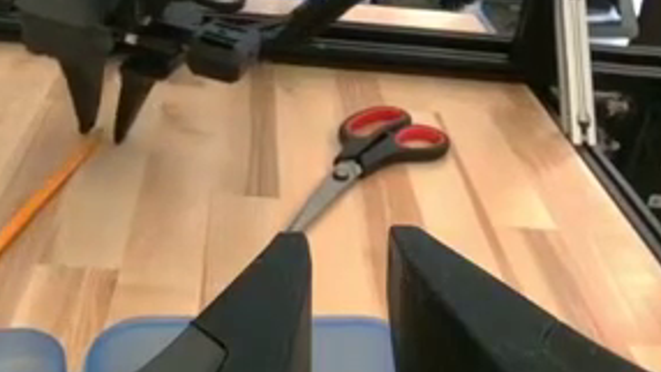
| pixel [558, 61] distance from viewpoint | 65 cm |
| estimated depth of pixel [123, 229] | 43 cm |
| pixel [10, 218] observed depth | 42 cm |
